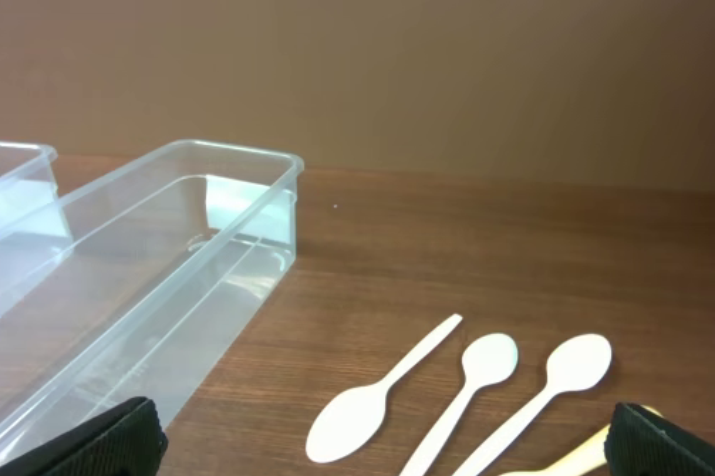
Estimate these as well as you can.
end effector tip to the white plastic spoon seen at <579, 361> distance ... 11.3 inches.
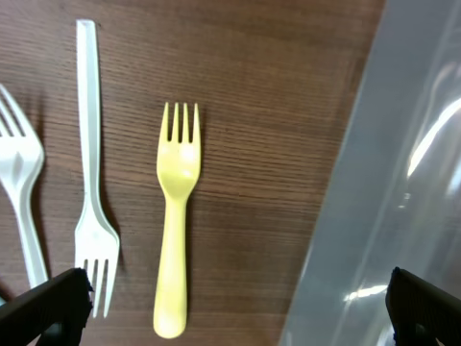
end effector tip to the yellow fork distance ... 4.1 inches.
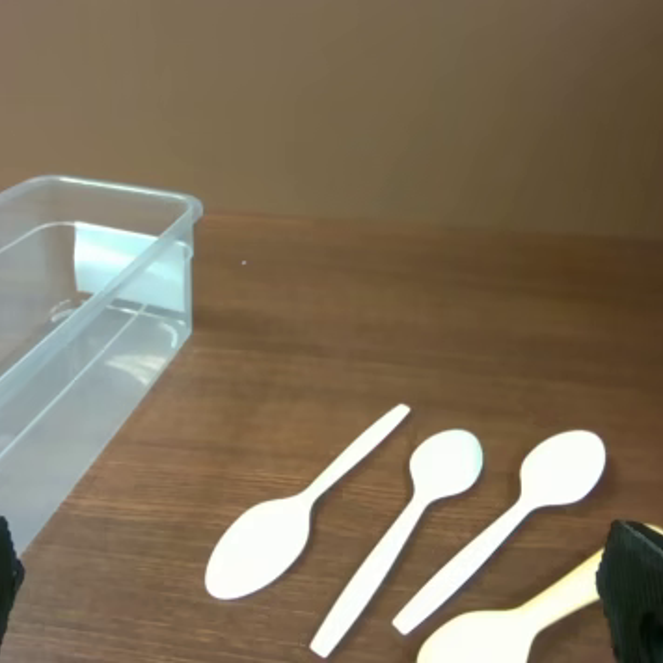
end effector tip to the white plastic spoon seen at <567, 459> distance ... 11.4 inches.
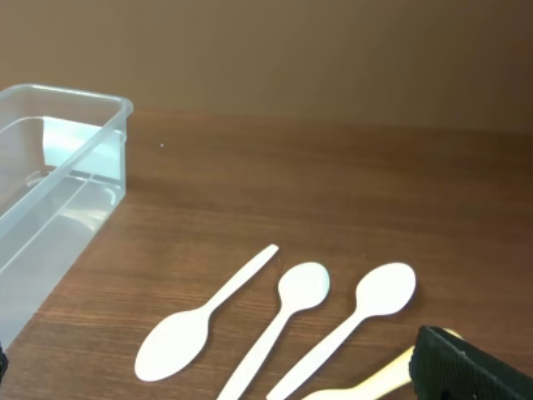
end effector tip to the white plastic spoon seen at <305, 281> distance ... 10.8 inches.
